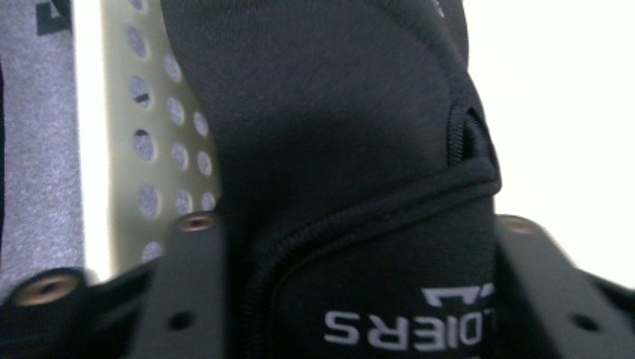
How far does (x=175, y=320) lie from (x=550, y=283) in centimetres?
6.6

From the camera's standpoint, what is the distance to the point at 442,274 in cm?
6.2

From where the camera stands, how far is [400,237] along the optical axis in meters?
0.06

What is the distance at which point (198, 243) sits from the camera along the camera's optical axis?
73mm

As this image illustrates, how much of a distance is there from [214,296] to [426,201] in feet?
0.14

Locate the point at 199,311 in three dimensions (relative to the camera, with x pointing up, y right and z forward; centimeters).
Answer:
(-2.3, -2.0, 5.5)

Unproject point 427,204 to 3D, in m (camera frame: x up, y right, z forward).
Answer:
(-0.005, 0.022, 0.065)

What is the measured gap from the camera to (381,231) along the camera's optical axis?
6.5 centimetres

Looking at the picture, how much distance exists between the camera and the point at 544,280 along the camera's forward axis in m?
0.06

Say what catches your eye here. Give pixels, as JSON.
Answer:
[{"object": "black glove", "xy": [330, 186]}, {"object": "perforated basket wall", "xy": [160, 141]}]

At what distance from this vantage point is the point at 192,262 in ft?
0.22

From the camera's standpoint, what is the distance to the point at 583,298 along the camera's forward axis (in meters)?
0.05

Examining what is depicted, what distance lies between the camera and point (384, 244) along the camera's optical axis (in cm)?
6.5
